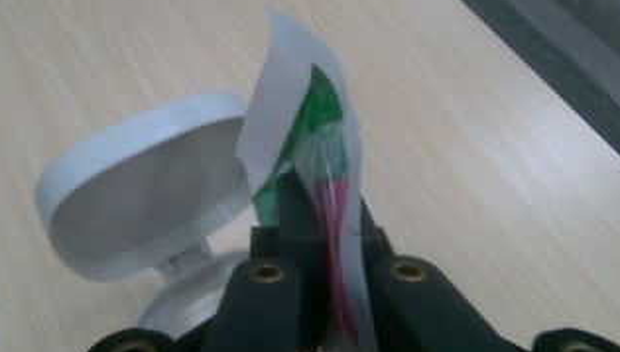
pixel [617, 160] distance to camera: 39.7 centimeters
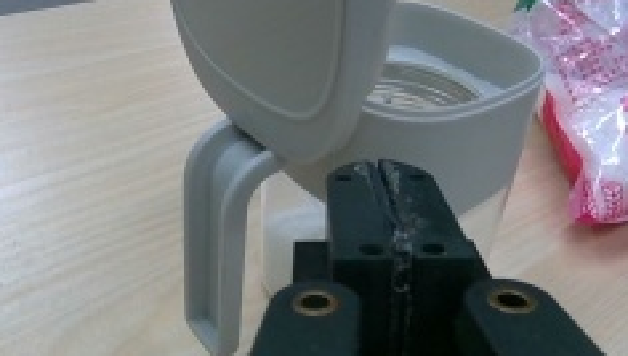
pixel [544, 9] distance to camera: 33.7 centimeters
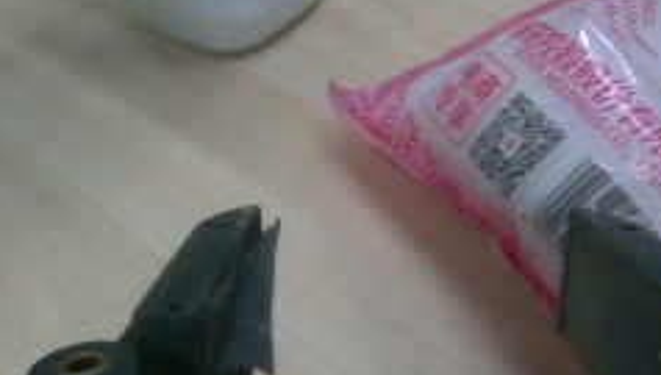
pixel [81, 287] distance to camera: 19.5 centimeters
